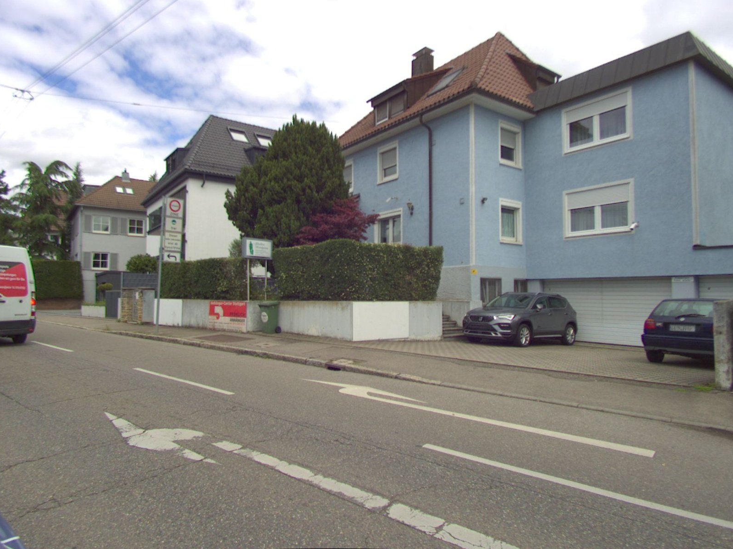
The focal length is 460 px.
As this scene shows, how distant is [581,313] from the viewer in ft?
51.4

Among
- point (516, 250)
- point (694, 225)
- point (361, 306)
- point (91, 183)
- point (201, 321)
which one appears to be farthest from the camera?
point (91, 183)

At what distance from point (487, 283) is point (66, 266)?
32596mm

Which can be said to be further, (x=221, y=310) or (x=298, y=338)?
(x=221, y=310)

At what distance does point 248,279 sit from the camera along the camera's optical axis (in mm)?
13403

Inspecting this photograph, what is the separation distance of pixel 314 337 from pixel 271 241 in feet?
14.4

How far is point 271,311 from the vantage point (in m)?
13.2

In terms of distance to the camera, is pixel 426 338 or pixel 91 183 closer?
pixel 426 338

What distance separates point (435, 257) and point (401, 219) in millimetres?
4502

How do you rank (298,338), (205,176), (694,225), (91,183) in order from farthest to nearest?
(91,183) > (205,176) > (694,225) > (298,338)

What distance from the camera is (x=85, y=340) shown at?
1061 cm

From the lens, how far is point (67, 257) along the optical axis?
3773 cm

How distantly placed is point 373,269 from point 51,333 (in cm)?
895

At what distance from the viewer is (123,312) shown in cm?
1847

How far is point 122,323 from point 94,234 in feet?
81.0

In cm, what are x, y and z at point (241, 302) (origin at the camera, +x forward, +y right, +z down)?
(1356, -379, 83)

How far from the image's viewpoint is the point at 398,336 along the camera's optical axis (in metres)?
11.8

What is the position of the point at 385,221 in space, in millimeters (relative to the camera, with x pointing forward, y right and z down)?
(19370, 762, -2170)

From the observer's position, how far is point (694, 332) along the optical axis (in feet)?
30.7

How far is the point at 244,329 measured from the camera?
1277 cm

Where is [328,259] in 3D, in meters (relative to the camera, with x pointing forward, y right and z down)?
(12.42, -1.05, -0.40)

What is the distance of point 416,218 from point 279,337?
8168 millimetres

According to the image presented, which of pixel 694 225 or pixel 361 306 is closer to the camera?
pixel 361 306
